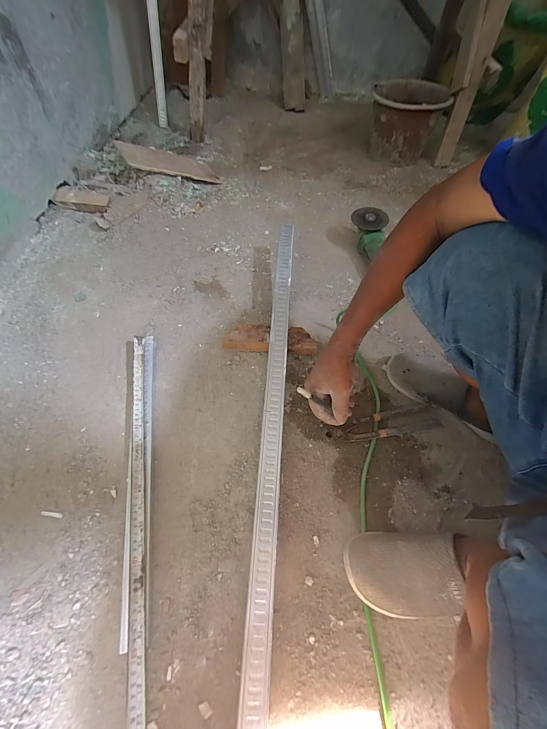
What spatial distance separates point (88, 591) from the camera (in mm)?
409

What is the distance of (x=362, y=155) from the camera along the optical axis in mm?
1177

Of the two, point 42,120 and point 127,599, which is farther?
point 42,120

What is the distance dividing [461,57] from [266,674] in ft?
4.984

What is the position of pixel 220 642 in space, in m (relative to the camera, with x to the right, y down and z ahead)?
(-0.071, 0.372, 0.396)

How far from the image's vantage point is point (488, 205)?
26.9 centimetres

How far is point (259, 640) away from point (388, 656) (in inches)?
7.11

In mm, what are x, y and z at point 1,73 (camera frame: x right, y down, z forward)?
(-602, -644, 654)

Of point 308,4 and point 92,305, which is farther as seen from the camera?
point 308,4

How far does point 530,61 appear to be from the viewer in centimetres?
106.4

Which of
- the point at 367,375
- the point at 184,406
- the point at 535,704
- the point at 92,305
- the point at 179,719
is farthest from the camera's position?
the point at 92,305

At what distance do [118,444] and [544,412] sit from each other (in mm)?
597

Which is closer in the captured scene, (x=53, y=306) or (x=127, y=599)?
(x=127, y=599)

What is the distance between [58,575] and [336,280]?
78.7 centimetres

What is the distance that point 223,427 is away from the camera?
1.796ft

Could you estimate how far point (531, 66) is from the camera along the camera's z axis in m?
1.118

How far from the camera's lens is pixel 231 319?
68.5 cm

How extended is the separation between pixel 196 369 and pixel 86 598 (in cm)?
38.3

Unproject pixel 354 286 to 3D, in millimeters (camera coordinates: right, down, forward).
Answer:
(212, -202, 772)

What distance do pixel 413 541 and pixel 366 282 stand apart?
374 mm

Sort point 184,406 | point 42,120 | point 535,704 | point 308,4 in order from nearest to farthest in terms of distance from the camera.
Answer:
point 535,704 → point 184,406 → point 42,120 → point 308,4

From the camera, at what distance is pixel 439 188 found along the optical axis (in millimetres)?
356

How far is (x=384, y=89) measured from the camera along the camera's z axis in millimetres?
1011
